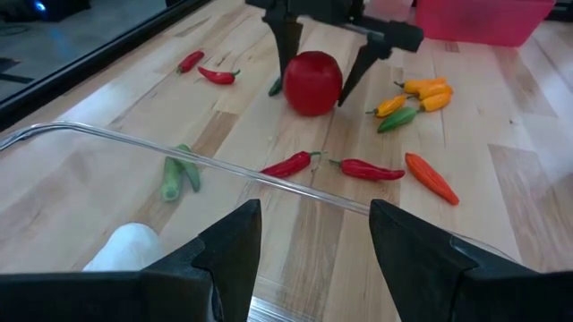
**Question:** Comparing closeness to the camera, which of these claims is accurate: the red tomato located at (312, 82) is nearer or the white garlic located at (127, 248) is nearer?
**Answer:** the white garlic is nearer

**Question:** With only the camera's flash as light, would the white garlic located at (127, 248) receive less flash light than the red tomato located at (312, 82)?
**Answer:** no

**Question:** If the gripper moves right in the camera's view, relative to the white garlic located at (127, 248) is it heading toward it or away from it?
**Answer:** away from it

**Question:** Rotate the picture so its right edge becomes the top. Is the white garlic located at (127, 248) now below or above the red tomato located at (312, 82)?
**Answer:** below

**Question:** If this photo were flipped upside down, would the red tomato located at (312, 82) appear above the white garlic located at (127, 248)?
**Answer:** no

